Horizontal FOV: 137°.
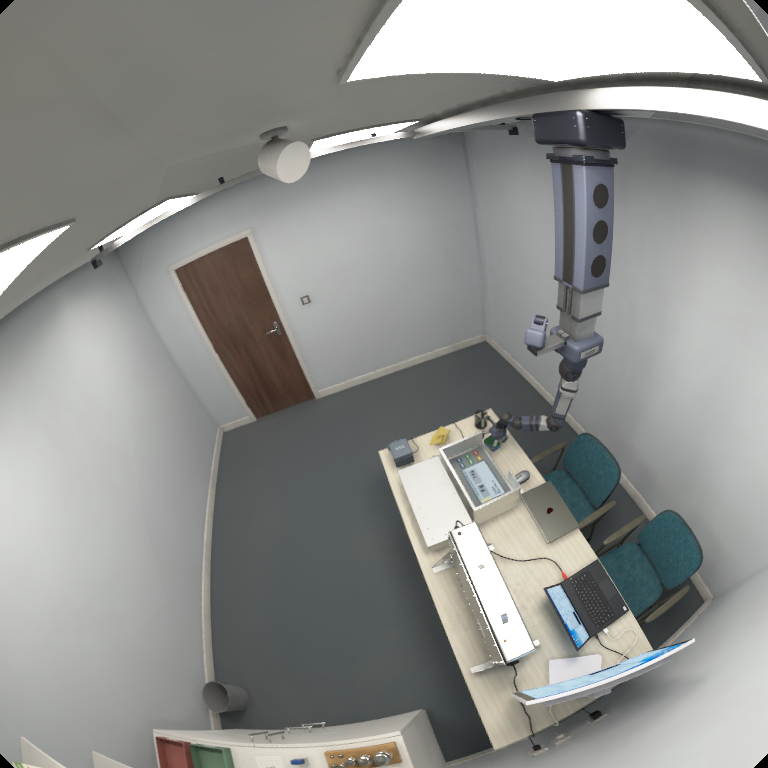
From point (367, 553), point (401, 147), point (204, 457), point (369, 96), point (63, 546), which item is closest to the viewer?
point (369, 96)

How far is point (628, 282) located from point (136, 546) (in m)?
3.59

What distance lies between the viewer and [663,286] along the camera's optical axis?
1.23m

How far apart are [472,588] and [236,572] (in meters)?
2.17

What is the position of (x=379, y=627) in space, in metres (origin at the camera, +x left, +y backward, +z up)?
(0.030, -1.713, -1.621)

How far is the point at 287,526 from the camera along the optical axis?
2479mm

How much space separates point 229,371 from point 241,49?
3.38m

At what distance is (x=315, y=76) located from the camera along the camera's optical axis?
40.2 centimetres

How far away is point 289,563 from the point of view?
220.2 centimetres

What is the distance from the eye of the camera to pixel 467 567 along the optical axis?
986 mm

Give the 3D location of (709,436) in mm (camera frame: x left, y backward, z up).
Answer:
(-1829, -1123, -295)

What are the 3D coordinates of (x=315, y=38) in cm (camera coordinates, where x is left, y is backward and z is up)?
(9.2, -24.5, 46.7)

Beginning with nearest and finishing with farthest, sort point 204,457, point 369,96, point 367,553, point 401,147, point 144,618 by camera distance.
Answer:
1. point 369,96
2. point 144,618
3. point 367,553
4. point 401,147
5. point 204,457

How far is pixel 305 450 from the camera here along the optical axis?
313.4 centimetres

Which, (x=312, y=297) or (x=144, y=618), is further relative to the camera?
(x=312, y=297)

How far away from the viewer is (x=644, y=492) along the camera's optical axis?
1.76 m

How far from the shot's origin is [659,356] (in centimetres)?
141.8

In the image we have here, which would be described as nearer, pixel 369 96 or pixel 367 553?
pixel 369 96

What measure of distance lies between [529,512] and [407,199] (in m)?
2.76

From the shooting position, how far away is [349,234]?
2.77 meters

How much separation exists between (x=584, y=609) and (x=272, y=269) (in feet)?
10.97

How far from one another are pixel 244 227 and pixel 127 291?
1304 mm

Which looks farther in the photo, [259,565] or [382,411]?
[382,411]
